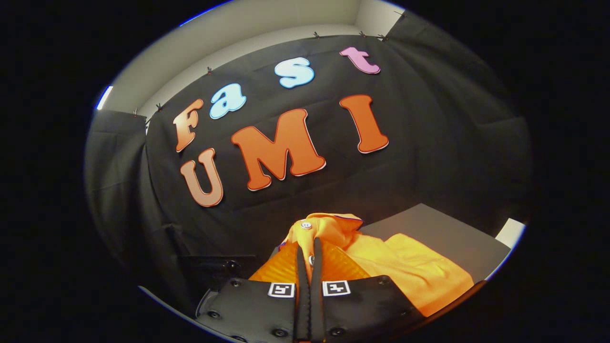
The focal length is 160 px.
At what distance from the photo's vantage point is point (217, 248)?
2.543 feet

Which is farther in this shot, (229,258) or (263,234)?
(263,234)

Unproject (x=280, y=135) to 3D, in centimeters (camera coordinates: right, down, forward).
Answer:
(-12.5, -21.2, 64.7)

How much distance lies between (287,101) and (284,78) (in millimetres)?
180

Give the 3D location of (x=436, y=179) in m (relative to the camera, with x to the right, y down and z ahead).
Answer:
(0.665, 0.010, 0.618)

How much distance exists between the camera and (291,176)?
0.665 metres

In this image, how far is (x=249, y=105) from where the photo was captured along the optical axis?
65.6 centimetres

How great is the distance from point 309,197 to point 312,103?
1.591ft

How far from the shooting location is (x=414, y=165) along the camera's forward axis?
62.6cm

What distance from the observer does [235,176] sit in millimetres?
682

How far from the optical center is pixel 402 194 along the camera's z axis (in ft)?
2.112

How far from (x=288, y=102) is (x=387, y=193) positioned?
0.660 m

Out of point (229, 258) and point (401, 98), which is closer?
point (229, 258)

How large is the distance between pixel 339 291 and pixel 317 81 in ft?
2.708

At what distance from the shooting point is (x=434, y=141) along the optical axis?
59.7cm

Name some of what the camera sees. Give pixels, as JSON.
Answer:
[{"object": "white button", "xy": [307, 224]}]

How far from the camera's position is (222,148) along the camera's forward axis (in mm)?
674
